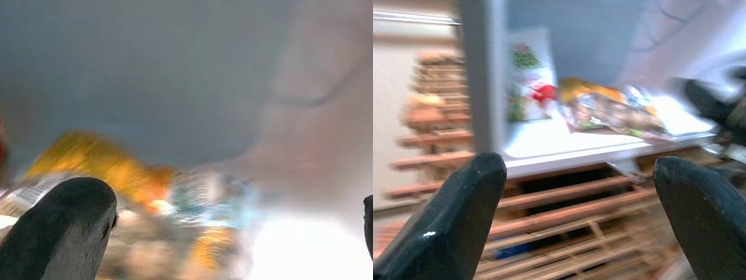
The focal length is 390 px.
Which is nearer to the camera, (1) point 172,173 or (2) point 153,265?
(2) point 153,265

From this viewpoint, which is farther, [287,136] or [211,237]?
[287,136]

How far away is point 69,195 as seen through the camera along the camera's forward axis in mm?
83

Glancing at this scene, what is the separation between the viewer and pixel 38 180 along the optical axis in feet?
0.803

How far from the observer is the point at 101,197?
0.303 ft

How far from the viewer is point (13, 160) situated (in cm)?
29.2

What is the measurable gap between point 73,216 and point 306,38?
299 mm

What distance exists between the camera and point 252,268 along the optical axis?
0.235m

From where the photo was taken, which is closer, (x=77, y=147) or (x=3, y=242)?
(x=3, y=242)

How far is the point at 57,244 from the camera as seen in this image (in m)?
0.068

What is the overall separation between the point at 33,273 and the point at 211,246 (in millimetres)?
176

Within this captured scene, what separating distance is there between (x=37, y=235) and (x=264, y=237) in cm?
21.4

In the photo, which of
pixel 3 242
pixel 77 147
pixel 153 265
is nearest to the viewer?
pixel 3 242

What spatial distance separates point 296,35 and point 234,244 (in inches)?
7.49

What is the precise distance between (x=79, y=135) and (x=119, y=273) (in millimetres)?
129

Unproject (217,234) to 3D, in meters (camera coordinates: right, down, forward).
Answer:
(0.019, 0.059, 0.236)

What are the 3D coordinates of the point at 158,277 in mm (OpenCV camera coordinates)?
(-14, 70, 194)

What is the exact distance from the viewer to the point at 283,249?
0.253 m

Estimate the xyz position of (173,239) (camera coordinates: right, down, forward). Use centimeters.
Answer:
(-0.8, 5.8, 22.1)

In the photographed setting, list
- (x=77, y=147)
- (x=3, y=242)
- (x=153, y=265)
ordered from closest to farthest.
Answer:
1. (x=3, y=242)
2. (x=153, y=265)
3. (x=77, y=147)

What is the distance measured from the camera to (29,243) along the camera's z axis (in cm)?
6.7

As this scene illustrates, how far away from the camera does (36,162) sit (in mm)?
263

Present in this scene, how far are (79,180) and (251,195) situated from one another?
0.207 meters
